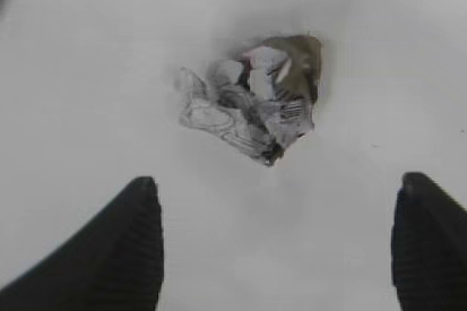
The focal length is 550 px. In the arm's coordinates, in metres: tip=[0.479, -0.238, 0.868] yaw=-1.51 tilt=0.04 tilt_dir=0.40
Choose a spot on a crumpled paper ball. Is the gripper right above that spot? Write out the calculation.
Crumpled paper ball: pixel (250, 94)
Spot straight below the gripper: (273, 73)
Error right in the image ≈ -0.007 m
Error up in the image ≈ -0.007 m
Image right, in the arm's axes = (cos(yaw), sin(yaw)) = (cos(-1.51), sin(-1.51)) = (0.061, -0.998)
Image up, in the arm's axes = (-sin(yaw), cos(yaw)) = (0.998, 0.061)
Move = error right × image right + error up × image up = -0.007 × (0.061, -0.998) + (-0.007) × (0.998, 0.061) = (-0.007, 0.007) m
Goal = tip + move = (0.479, -0.238) + (-0.007, 0.007) = (0.472, -0.231) m
Length of the move = √((-0.007)² + 0.007²) = 0.010 m
Lined up (within 0.02 m)? 0.010 < 0.02, so yes
